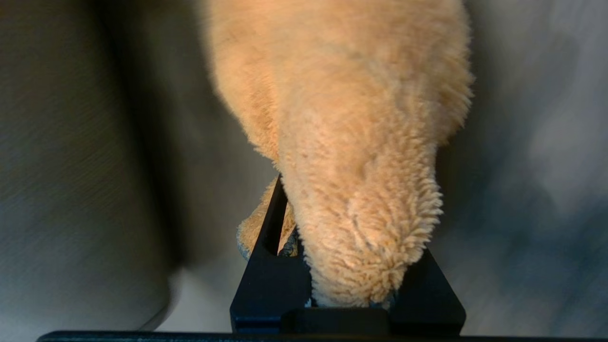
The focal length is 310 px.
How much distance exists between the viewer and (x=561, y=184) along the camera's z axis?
9.6 cm

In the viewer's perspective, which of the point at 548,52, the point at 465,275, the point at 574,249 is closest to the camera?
the point at 548,52

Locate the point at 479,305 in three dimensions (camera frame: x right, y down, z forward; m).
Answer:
(0.086, 0.066, 0.149)

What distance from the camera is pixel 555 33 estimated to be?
0.076m

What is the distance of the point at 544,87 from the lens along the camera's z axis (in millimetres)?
84

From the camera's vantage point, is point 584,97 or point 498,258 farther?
point 498,258

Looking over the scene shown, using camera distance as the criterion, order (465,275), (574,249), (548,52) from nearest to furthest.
(548,52), (574,249), (465,275)

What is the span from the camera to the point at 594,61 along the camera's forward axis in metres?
0.076

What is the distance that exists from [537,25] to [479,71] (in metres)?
0.017

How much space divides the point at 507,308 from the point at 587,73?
111 millimetres

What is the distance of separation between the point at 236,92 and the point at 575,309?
154mm

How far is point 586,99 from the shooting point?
81mm

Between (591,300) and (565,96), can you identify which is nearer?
(565,96)

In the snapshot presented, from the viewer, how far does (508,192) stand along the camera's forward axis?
0.108m

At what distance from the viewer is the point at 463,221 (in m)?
0.126

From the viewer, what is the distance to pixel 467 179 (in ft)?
0.372

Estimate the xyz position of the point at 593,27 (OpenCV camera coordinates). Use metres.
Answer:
(0.069, -0.035, 0.072)

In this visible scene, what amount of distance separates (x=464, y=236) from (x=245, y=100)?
0.351ft

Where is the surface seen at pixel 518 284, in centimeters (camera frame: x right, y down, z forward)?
(9.1, 4.8, 12.8)

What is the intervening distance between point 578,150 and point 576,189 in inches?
0.57

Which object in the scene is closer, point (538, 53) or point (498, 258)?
point (538, 53)

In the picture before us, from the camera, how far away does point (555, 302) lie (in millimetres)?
123
